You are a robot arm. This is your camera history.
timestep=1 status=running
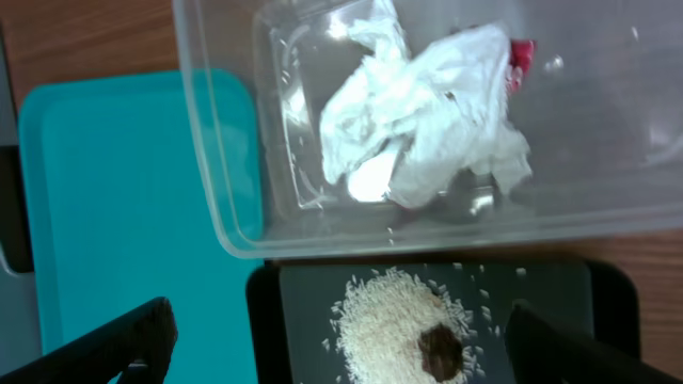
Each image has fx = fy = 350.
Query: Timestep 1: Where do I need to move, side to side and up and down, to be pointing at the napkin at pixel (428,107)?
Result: right by 5.7 cm, then up by 2.8 cm
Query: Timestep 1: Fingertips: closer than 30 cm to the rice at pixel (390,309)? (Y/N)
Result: Y
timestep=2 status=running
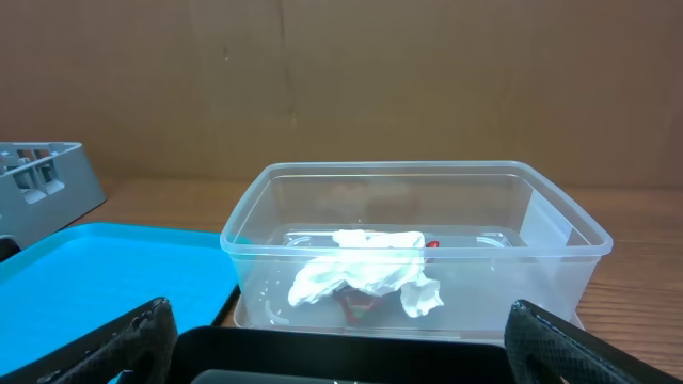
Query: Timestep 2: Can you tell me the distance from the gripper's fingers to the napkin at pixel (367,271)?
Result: about 19.0 cm
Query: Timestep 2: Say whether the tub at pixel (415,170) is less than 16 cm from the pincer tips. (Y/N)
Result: N
